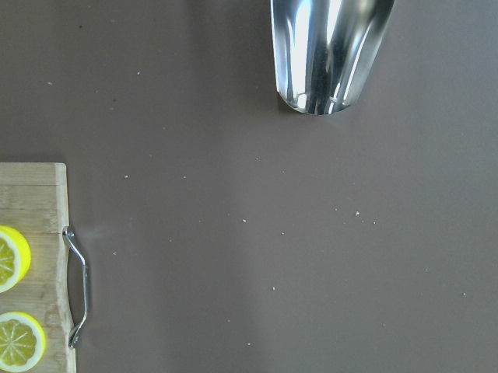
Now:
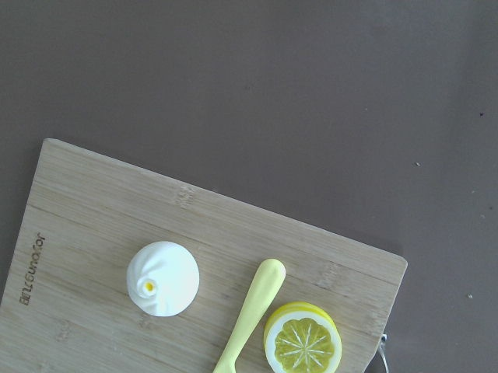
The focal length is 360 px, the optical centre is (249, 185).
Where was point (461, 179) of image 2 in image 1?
[85, 84]
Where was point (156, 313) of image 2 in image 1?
out of view
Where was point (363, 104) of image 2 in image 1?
out of view
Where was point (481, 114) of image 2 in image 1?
[82, 27]
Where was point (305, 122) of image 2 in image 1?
out of view
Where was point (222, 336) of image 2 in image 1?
out of view
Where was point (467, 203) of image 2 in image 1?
[96, 102]
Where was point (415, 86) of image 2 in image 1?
[26, 20]
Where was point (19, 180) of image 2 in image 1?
out of view
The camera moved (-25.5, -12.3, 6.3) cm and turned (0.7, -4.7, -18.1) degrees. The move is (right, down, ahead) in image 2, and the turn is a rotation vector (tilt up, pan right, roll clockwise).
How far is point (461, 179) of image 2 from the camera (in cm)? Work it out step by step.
In image 1: (85, 84)
Lens distortion: small
Without the rotation = (85, 84) rotated by (-0.7, 4.7, 18.1) degrees = (157, 52)
Shift in x = 157 - 461 = -304 px
Pixels from centre = 157 - 249 = -92 px
Depth = (focal length × move right - pixels from centre × move ahead) / shift = (360 × (-25.5) - (-92) × 6.3) / (-304) = (-9180 - (-579.6)) / (-304) = -8600.4 / (-304) = 28.3 cm
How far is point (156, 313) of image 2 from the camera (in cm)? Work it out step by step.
In image 1: out of view, so can't triangulate
Estimated depth ≈ 28.1 cm
